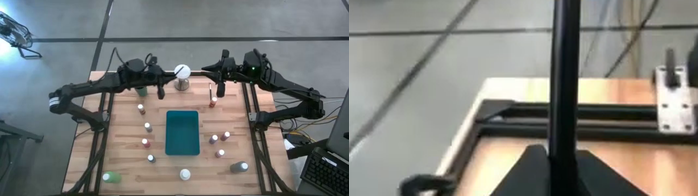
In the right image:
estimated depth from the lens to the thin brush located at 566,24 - 0.10 m
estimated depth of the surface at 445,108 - 2.29 m
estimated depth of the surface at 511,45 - 2.81 m
